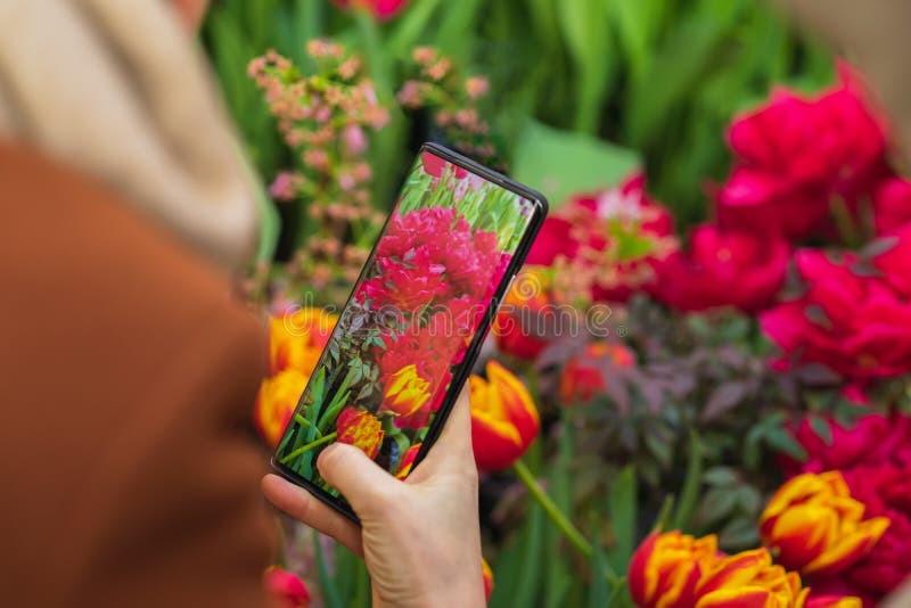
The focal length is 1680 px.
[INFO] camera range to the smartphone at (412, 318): 77.2 cm
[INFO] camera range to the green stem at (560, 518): 87.2 cm
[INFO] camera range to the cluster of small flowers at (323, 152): 98.4 cm
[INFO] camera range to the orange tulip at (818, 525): 82.7 cm
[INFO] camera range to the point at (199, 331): 59.1 cm
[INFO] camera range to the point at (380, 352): 77.0 cm
